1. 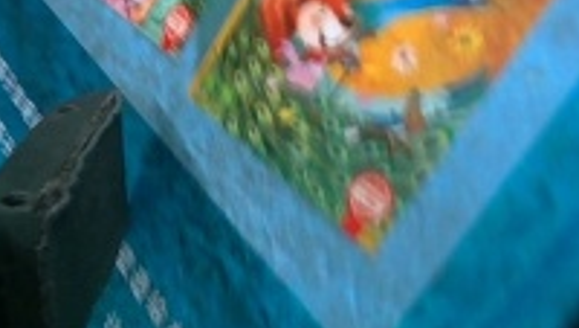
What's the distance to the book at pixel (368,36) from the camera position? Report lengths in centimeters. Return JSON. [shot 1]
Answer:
{"result_cm": 9.5}
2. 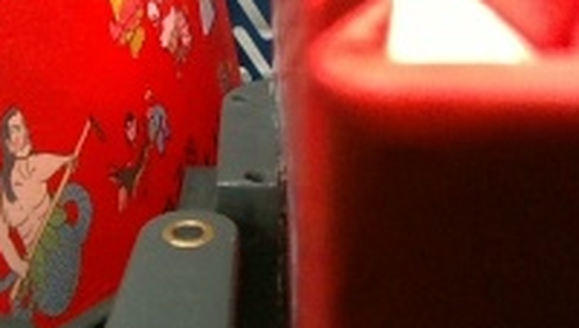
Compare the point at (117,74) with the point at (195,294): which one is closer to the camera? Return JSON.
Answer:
{"result": "point at (195,294)"}
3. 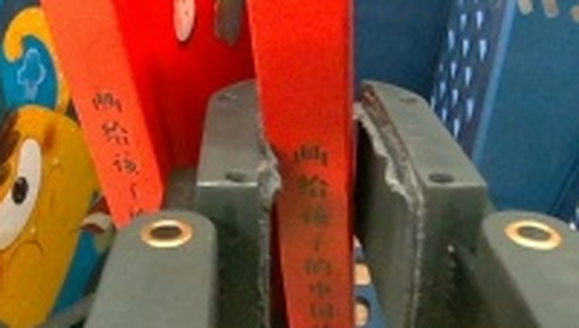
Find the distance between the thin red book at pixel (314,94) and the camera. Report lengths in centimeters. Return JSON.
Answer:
{"result_cm": 7.2}
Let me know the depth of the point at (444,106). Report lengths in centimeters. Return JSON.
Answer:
{"result_cm": 25.3}
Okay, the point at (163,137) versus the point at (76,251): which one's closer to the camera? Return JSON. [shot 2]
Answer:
{"result": "point at (76,251)"}
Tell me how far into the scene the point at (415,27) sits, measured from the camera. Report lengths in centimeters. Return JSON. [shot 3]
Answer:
{"result_cm": 28.8}
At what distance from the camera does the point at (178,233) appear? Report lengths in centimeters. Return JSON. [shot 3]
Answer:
{"result_cm": 6.9}
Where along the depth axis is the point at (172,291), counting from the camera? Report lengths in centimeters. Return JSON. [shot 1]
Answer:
{"result_cm": 11.2}
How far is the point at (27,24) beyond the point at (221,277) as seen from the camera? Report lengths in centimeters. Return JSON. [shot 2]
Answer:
{"result_cm": 2.2}
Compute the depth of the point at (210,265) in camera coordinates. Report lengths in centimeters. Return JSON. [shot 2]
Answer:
{"result_cm": 7.2}
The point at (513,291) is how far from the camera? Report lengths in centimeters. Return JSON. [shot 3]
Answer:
{"result_cm": 6.4}
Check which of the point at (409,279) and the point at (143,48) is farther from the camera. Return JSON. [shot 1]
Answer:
{"result": "point at (143,48)"}
